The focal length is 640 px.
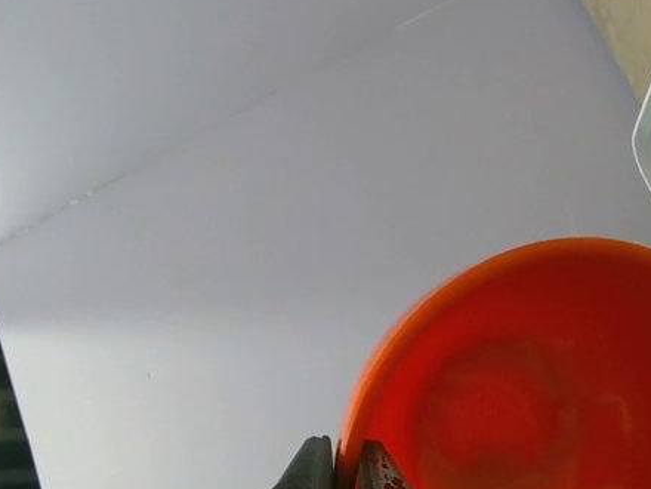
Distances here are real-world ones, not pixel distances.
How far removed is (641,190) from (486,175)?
0.568ft

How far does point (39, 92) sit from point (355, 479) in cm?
72.8

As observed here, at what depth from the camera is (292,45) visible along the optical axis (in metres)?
0.808

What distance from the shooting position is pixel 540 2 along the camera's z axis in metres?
0.790

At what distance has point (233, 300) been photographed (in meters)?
0.847

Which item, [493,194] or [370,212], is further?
[370,212]

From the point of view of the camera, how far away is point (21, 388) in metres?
0.941

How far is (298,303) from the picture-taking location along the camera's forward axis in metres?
0.813

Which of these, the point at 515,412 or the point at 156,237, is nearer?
the point at 515,412

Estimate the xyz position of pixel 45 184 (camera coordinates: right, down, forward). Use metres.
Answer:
(-0.376, -0.079, 0.891)

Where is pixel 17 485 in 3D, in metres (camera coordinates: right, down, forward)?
(-1.095, 0.855, 2.264)

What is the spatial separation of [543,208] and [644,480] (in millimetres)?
598

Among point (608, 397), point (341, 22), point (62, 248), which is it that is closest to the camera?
point (608, 397)

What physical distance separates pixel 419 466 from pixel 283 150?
0.729 metres

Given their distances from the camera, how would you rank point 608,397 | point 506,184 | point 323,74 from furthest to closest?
point 323,74, point 506,184, point 608,397

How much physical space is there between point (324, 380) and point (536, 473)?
2.020 feet

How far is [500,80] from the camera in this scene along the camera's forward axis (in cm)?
78.6

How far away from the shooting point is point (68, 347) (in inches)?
36.42

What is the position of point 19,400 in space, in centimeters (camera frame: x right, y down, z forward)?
(-44.4, 22.8, 93.9)

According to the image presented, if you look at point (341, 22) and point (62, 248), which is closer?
point (341, 22)

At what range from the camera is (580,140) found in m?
0.734

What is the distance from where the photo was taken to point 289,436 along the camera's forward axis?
2.551ft

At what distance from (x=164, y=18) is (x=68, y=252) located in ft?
1.354
